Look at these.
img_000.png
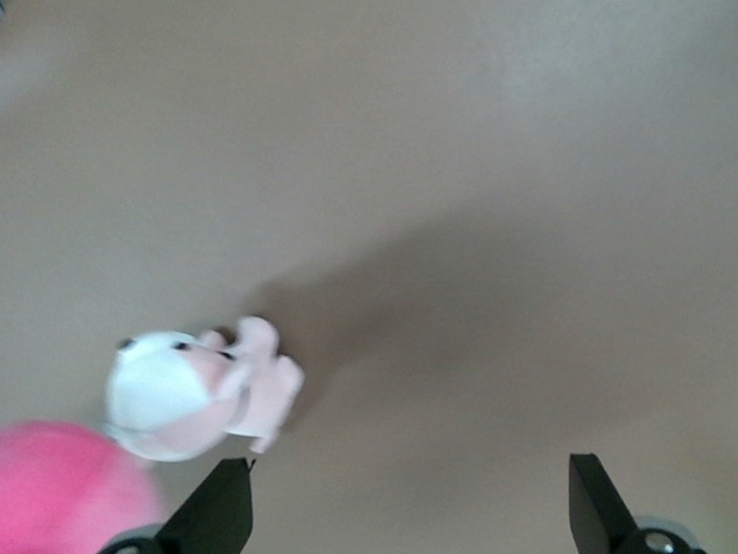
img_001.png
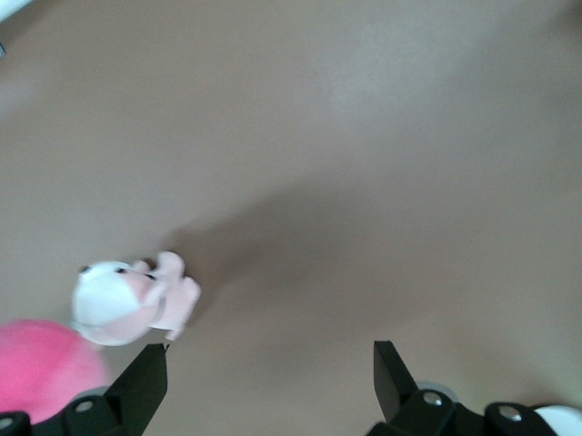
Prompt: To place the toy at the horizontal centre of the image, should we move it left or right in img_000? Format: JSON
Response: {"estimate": "right"}

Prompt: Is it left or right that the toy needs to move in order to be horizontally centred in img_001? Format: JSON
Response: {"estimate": "right"}

